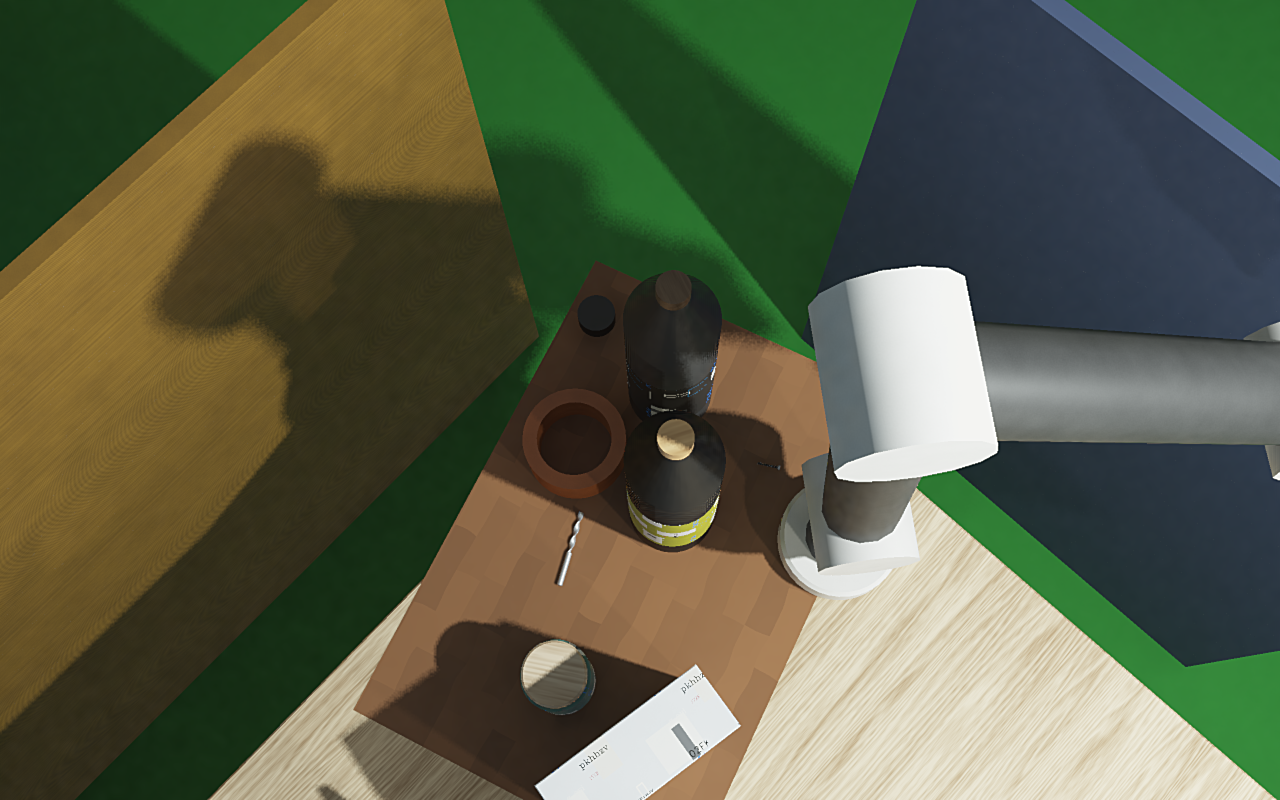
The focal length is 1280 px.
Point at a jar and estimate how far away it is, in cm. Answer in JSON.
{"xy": [557, 677], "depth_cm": 116.2}
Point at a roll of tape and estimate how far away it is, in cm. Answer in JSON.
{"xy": [559, 410], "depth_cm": 131.7}
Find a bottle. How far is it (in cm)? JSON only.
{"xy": [671, 344], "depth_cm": 109.8}
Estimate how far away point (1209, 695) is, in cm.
211.3
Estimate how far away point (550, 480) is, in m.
1.279
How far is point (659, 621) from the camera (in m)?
1.288
